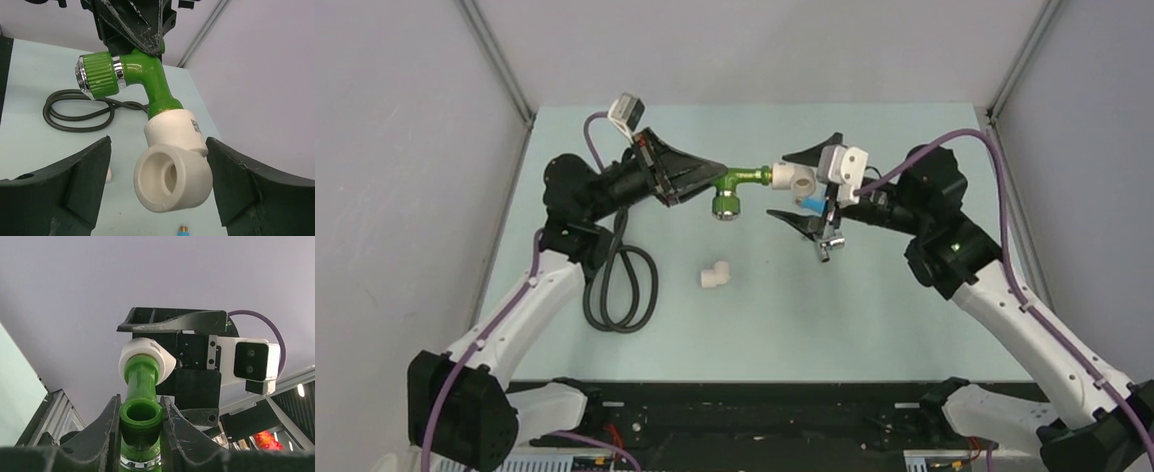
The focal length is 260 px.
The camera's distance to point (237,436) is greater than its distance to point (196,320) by 76.7cm.
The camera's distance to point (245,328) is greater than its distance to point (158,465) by 71.0cm.
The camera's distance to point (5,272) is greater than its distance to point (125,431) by 60.4cm.
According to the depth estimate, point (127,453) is 12.9cm from the camera.
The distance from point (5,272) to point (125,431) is 78.4cm.
